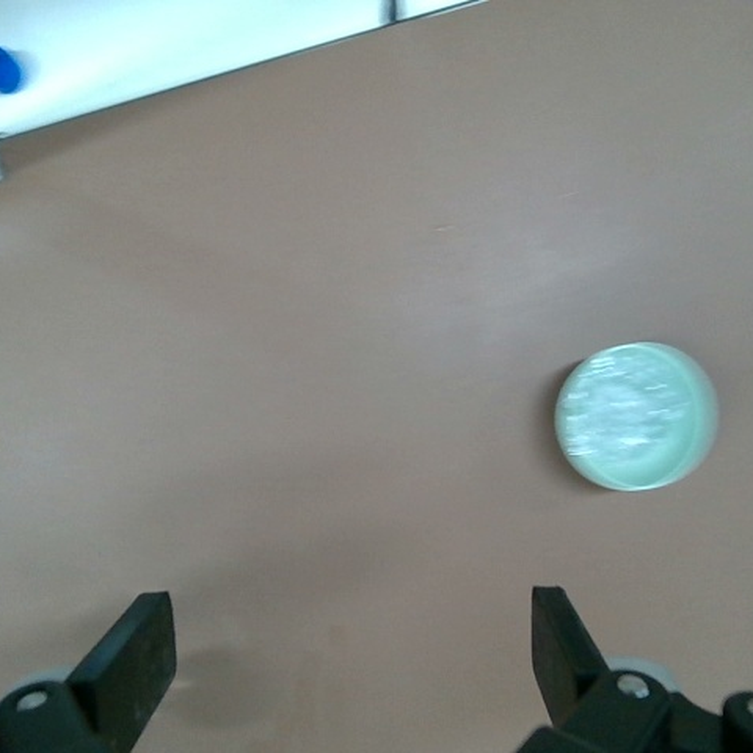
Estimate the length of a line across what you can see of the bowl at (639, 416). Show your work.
Real size ≈ 13.5 cm
Edge pixels: (624, 346), (648, 488)
Size in pixels = √((648 - 624)² + (488 - 346)²) = 144 px
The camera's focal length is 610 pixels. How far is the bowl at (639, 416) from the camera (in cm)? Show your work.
Depth = focal length × real size / size in pixels = 610 × 13.5 / 144 = 57.2 cm
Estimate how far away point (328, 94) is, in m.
0.592
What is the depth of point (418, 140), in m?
0.594
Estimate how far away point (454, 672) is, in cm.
60.9
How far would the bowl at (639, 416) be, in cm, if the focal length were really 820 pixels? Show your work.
Depth = focal length × real size / size in pixels = 820 × 13.5 / 144 = 76.9 cm
